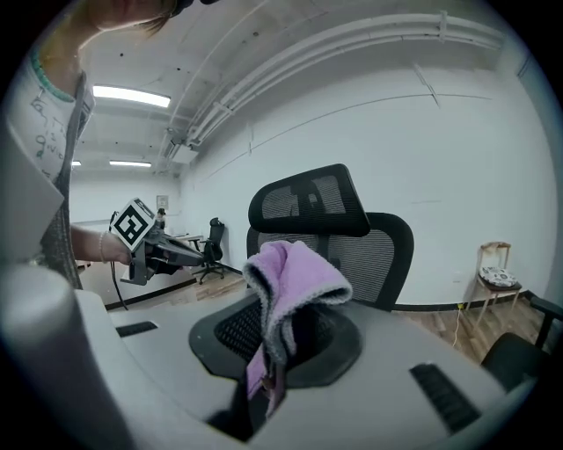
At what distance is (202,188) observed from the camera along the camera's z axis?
9.838 ft

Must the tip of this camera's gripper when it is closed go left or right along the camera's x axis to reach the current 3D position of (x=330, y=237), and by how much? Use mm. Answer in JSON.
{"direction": "right", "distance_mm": 128}

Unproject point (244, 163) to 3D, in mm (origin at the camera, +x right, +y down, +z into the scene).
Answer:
(-597, -966, 2039)

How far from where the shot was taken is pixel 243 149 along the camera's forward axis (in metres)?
2.06

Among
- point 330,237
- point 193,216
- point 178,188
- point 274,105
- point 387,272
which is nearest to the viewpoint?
point 387,272

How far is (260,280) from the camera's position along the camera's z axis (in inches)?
3.36

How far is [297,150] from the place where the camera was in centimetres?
147.9

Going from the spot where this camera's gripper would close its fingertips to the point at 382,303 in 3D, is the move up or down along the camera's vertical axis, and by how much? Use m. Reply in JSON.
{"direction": "down", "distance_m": 0.108}

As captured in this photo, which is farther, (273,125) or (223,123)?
(223,123)

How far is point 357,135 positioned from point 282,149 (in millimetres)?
909

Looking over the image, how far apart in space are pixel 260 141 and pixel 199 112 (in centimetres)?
161.0

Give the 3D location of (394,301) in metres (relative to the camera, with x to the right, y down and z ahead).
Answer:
(0.217, 0.151, 0.188)

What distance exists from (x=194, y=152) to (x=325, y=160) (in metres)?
3.24

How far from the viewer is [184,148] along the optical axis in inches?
97.79

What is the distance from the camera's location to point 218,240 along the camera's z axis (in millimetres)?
2340

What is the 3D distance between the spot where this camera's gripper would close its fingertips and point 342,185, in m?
0.24

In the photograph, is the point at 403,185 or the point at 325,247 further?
the point at 403,185

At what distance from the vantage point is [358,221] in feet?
0.79

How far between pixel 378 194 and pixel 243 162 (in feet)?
6.51

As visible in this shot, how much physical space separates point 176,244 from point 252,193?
5.928 feet

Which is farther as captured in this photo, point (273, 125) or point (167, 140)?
point (167, 140)

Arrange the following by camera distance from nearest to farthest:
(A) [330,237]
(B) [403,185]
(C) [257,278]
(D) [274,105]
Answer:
(C) [257,278] < (A) [330,237] < (B) [403,185] < (D) [274,105]

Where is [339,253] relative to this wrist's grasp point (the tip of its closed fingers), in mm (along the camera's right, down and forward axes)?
(143, 19, 185)

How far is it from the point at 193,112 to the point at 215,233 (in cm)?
271.0

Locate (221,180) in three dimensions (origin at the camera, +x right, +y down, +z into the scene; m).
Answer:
(-1.207, -0.847, 2.476)

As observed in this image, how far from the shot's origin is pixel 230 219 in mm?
2349

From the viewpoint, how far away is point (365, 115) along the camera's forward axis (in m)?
1.00
